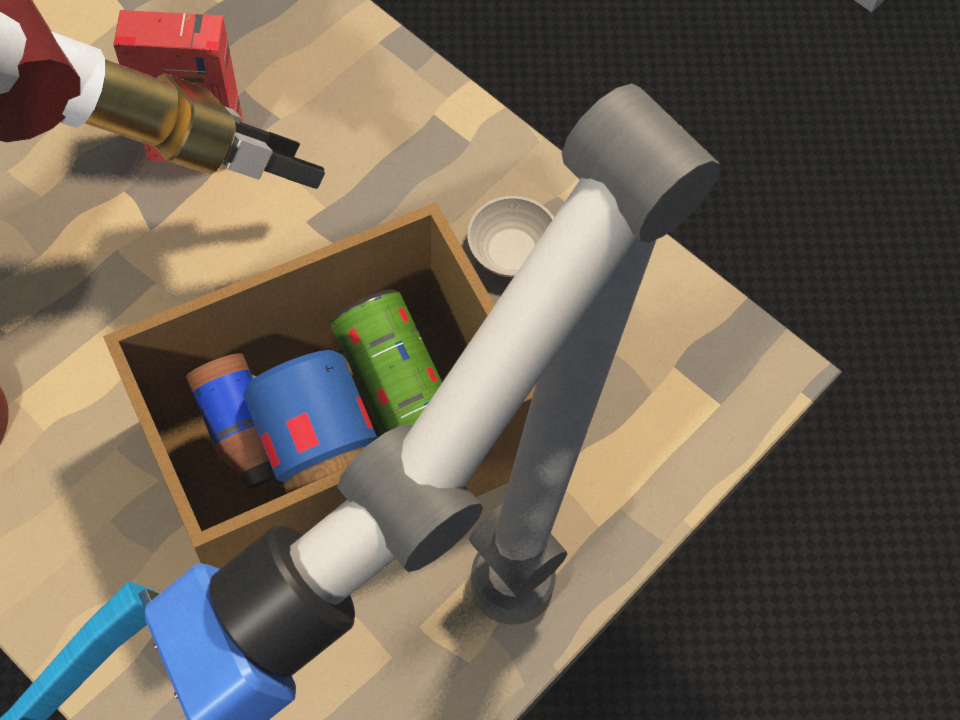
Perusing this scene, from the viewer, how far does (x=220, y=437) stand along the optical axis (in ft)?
4.02

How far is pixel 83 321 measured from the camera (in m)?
1.40

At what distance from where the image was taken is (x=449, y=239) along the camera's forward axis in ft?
4.11

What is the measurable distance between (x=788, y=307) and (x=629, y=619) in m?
0.55

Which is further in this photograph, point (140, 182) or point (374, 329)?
point (140, 182)

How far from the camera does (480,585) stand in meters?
1.26

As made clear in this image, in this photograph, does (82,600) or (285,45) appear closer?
(82,600)

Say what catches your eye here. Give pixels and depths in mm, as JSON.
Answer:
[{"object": "jar", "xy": [309, 417], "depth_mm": 1168}, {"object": "can", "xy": [387, 358], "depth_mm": 1241}]

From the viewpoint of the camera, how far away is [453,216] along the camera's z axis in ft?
4.80

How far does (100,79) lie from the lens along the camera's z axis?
1174 mm

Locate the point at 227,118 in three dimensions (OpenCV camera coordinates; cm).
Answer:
(-21.0, -20.1, 123.2)

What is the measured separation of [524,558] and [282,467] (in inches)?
8.07

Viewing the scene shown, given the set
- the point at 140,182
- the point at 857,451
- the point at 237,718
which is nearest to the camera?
the point at 237,718

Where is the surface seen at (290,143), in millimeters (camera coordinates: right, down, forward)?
(-172, -196, 1346)

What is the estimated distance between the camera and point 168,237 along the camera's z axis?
1442 mm

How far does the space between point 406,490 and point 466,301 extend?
0.49m

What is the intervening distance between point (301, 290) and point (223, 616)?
50.6cm

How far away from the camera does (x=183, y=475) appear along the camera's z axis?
4.362 ft
